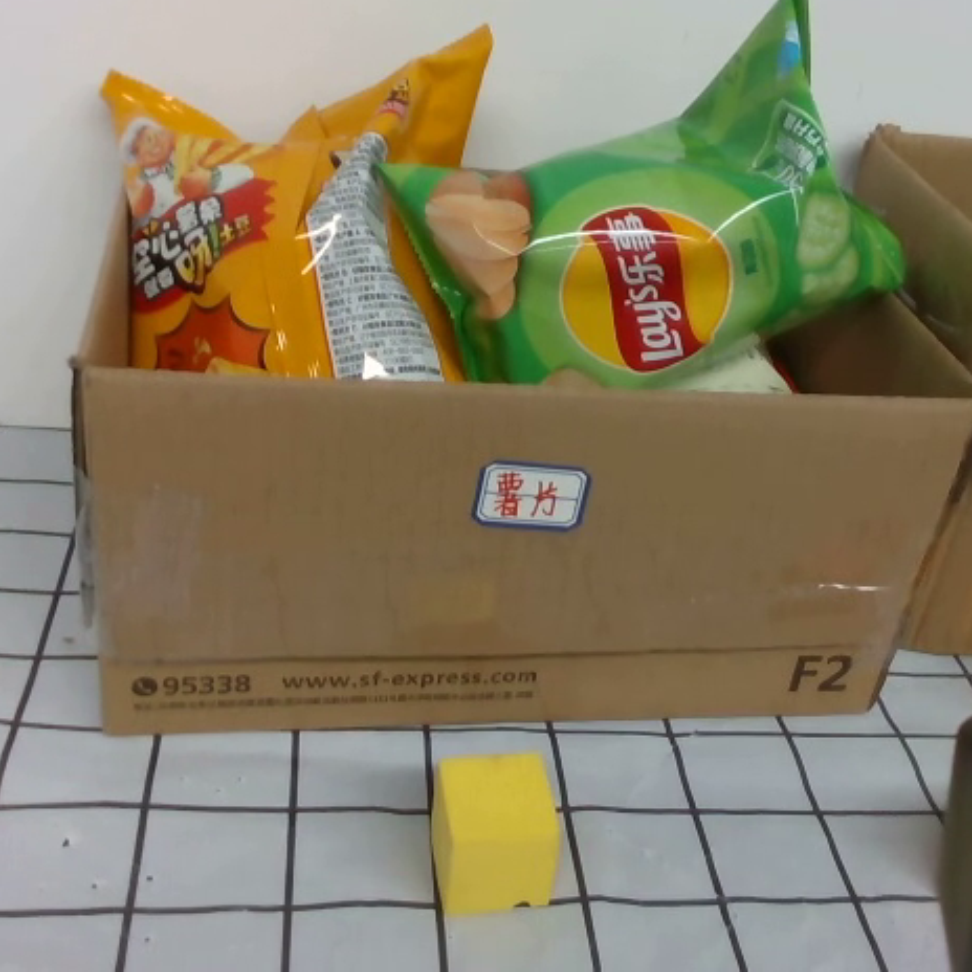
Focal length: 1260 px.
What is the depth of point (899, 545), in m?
0.469
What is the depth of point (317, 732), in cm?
46.5
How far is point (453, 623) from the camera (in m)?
0.447
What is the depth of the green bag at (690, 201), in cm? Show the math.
Actual size ≈ 15.0 cm
Edge pixels: (449, 306), (824, 144)
Size in the image = √((824 − 449)² + (306 − 144)²) = 408 px
Distance = focal length × actual size ÷ size in the image = 1260 × 15.0 ÷ 408 = 46.3 cm
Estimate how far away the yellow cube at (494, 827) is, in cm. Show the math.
Actual size ≈ 4.8 cm
Edge pixels: (488, 756), (503, 910)
Size in the image = √((503 − 488)² + (910 − 756)²) = 155 px
Distance = focal length × actual size ÷ size in the image = 1260 × 4.8 ÷ 155 = 39.0 cm
